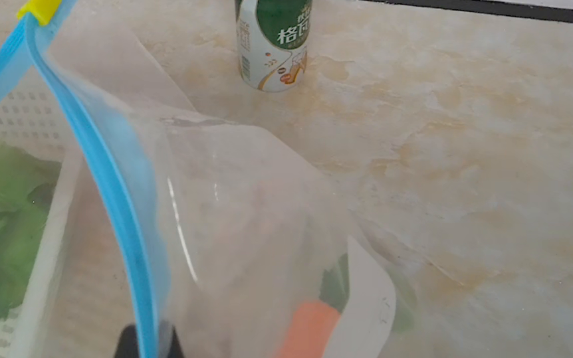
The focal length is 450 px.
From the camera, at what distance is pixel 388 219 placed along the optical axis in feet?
1.30

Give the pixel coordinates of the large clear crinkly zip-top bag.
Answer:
(252,210)

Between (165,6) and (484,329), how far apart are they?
40.7 cm

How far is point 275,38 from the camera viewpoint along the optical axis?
14.96 inches

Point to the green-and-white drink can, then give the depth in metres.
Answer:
(274, 24), 0.369 metres

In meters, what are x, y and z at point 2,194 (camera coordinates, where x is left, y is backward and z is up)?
(0.190, -0.272, -0.014)

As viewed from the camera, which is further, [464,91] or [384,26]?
[384,26]

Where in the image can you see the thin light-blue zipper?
(101, 155)

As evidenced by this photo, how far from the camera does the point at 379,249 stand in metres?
0.38

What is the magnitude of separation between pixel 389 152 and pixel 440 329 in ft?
0.42

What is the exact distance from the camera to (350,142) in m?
0.43

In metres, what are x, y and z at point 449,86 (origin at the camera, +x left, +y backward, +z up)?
(-0.141, -0.462, 0.083)

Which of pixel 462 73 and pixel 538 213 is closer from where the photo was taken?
pixel 538 213

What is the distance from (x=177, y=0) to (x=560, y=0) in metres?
0.40

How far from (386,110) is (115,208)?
1.265 feet

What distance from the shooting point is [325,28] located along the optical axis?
49.5cm

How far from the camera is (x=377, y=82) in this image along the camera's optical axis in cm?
46.1

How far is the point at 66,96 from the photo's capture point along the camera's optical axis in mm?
92

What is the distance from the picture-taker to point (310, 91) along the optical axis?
452mm

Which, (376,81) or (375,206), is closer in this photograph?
(375,206)
